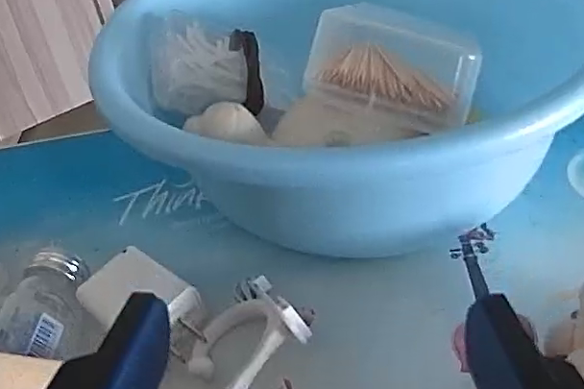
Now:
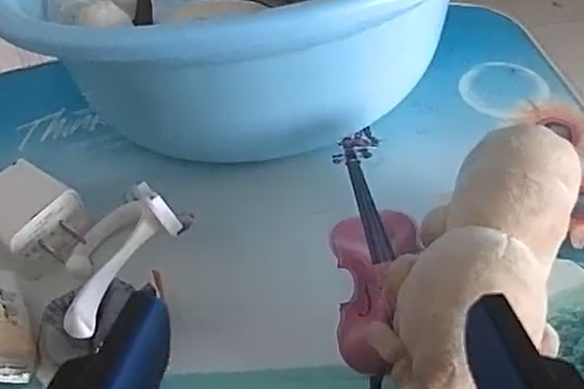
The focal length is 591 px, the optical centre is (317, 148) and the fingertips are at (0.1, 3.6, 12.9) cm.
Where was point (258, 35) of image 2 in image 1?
[394, 164]
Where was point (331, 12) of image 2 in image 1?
[466, 147]
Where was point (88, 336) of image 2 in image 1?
out of view
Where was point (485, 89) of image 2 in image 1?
out of view
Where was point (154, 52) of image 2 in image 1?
[298, 178]
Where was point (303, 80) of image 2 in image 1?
[433, 192]
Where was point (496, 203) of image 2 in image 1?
out of view
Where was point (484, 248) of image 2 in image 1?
out of view
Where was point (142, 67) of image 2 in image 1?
[274, 179]
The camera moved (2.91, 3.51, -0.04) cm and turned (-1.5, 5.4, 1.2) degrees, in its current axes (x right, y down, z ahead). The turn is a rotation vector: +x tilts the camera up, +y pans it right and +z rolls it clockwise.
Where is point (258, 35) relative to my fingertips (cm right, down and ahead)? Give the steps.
Match in image 1: (394, 164)
Lens distortion: small
With the camera's turn undone = (394, 164) rotated by (1.5, -5.4, -1.2) degrees = (338, 147)
Disparity in y = 147 − 35 = 112 px
Pixels from centre = 147 − 148 = -1 px
Depth = (focal length × move down − pixels from centre × move ahead) / disparity = (591 × 3.51 − (-1) × (-0.04)) / 112 = (2074.41 − 0.04) / 112 = 2074.37 / 112 = 18.5 cm
Right of the camera = (x − centre x) × depth / focal length = (258 − 317) × 18.5 / 591 = -1.8 cm
Down from the camera = (y − centre y) × depth / focal length = (35 − 148) × 18.5 / 591 = -3.5 cm
From the fingertips = (right, down, depth) − fingertips = (-1.8, -3.5, 18.5) − (0.1, 3.6, 12.9) = (-1.9, -7.1, 5.6) cm
Between the fingers? no
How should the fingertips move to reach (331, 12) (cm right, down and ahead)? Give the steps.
Match in image 1: (466, 147)
Lens distortion: small
With the camera's turn undone = (466, 147) rotated by (1.5, -5.4, -1.2) degrees = (408, 129)
Disparity in y = 129 − 12 = 117 px
Pixels from centre = 129 − 148 = -19 px
Depth = (focal length × move down − pixels from centre × move ahead) / disparity = (591 × 3.51 − (-19) × (-0.04)) / 117 = (2074.41 − 0.76) / 117 = 2073.65 / 117 = 17.7 cm
Right of the camera = (x − centre x) × depth / focal length = (331 − 317) × 17.7 / 591 = 0.4 cm
Down from the camera = (y − centre y) × depth / focal length = (12 − 148) × 17.7 / 591 = -4.1 cm
From the fingertips = (right, down, depth) − fingertips = (0.4, -4.1, 17.7) − (0.1, 3.6, 12.9) = (0.3, -7.7, 4.8) cm
Between the fingers? no
